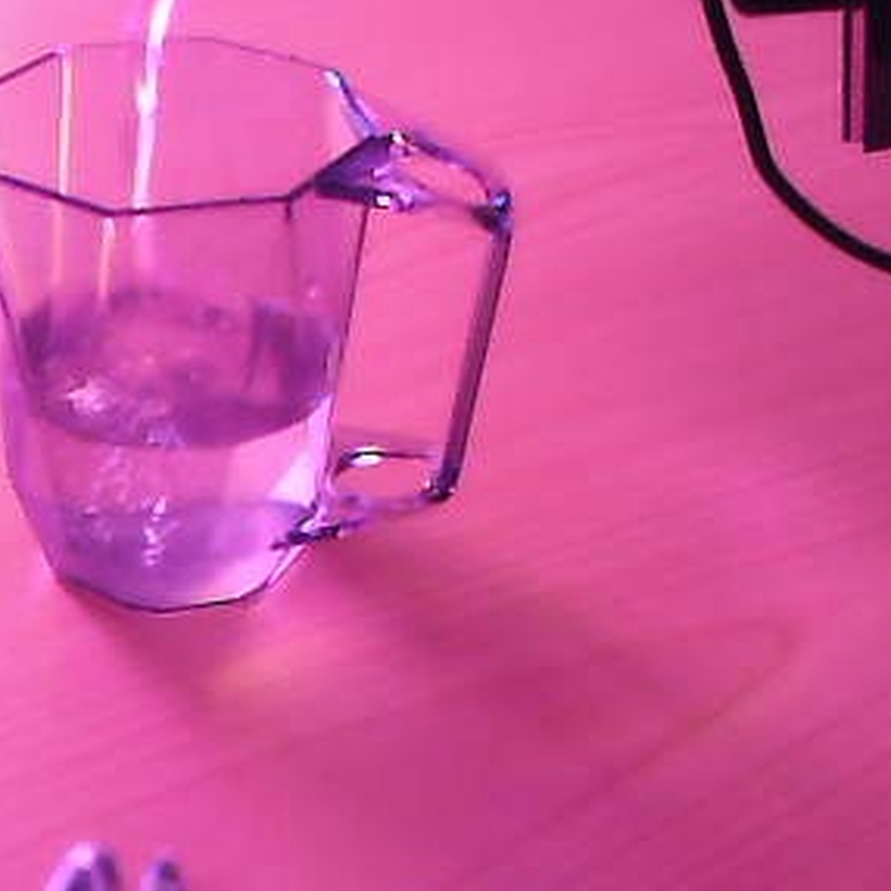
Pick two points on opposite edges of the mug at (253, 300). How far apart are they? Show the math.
Real size: about 11.5 cm
Endpoints: (217, 42), (290, 563)
Size in pixels = sqrt((290 - 217)^2 + (563 - 42)^2) = 526 px
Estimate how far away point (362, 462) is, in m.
0.339
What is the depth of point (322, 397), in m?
0.289
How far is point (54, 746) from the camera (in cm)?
27.8
